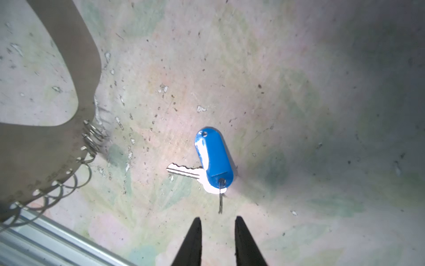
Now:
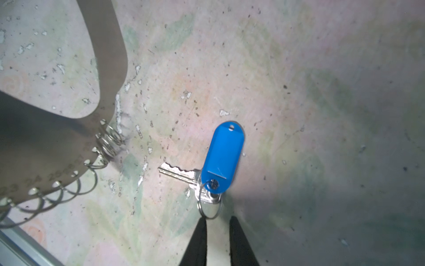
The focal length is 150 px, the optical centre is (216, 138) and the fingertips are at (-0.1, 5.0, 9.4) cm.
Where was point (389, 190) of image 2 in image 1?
[333, 177]
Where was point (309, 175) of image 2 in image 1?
[274, 166]
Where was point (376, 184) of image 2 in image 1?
[325, 173]
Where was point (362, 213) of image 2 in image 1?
[311, 193]
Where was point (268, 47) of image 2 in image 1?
[246, 41]
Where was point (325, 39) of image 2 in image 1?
[302, 37]
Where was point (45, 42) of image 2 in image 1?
out of view
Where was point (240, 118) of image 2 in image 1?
[216, 115]
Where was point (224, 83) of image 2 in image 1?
[200, 79]
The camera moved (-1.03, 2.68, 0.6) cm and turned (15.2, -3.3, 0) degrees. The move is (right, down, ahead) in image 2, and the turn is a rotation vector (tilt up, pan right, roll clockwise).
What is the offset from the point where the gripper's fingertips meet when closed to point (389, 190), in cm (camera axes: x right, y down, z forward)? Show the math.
In image 1: (333, 177)
Lens distortion: small
With the camera's turn undone = (333, 177) rotated by (-15.2, 3.3, 0) degrees = (363, 227)
Parallax in y = 227 - 190 = 37 px
Pixels from centre = 227 - 138 = 89 px
Depth = (focal length * move down - pixels from centre * move ahead) / parallax = (150 * 2.68 - 89 * 0.6) / 37 = (402 - 53.4) / 37 = 348.6 / 37 = 9.4 cm
Right of the camera ≈ 10.9 cm
Down from the camera ≈ 3.0 cm
Offset = (right, down, depth) - fingertips = (10.9, 3.0, 9.4) - (-0.1, 5.0, 9.4) = (11.0, -2.0, 0.0) cm
Is that point where the fingertips would close? no
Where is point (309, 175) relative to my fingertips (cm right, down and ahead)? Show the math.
In image 1: (274, 166)
Lens distortion: small
With the camera's turn undone = (274, 166) rotated by (-15.2, 3.3, 0) degrees = (290, 212)
Parallax in y = 212 - 175 = 37 px
Pixels from centre = 212 - 138 = 74 px
Depth = (focal length * move down - pixels from centre * move ahead) / parallax = (150 * 2.68 - 74 * 0.6) / 37 = (402 - 44.4) / 37 = 357.6 / 37 = 9.7 cm
Right of the camera ≈ 6.0 cm
Down from the camera ≈ 2.2 cm
Offset = (right, down, depth) - fingertips = (6.0, 2.2, 9.7) - (-0.1, 5.0, 9.4) = (6.1, -2.8, 0.3) cm
Is that point where the fingertips would close? no
